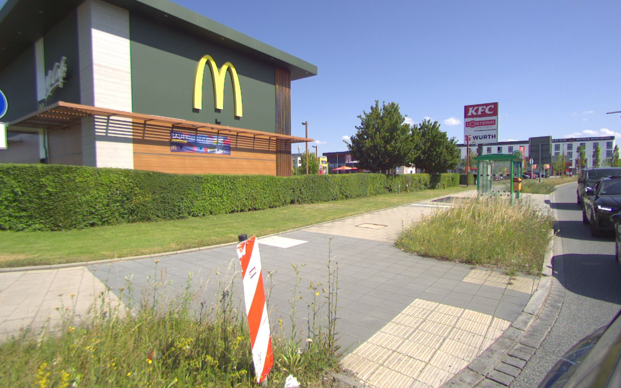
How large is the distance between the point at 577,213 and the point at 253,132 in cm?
1690

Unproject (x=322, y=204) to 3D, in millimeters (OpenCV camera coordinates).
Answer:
(570, 470, 15970)

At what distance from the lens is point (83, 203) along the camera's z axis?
9038mm

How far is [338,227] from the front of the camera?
9928 mm

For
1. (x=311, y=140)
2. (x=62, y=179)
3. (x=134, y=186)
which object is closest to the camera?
(x=62, y=179)

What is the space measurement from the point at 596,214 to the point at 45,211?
15187 mm

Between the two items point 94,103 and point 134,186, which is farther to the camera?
point 94,103

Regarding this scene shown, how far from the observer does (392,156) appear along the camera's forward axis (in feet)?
78.3

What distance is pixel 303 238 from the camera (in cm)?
841

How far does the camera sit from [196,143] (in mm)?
18236

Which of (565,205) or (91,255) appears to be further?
(565,205)

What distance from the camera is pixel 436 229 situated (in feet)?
26.1

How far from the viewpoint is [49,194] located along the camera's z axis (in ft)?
28.2

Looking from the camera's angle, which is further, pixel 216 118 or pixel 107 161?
pixel 216 118

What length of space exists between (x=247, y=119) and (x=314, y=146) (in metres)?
29.7

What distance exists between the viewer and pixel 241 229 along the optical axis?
9.13 meters

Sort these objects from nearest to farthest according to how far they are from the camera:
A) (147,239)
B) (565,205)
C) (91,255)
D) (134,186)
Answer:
(91,255) < (147,239) < (134,186) < (565,205)

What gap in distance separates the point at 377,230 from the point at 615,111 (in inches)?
1441

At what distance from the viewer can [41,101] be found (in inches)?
718

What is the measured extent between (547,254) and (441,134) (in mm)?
26327

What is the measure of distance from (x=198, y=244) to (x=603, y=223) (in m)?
10.9

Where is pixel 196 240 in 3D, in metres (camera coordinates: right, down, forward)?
(-2.58, 1.01, 7.61)

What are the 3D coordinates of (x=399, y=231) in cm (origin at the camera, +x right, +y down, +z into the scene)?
(237, 96, 914)
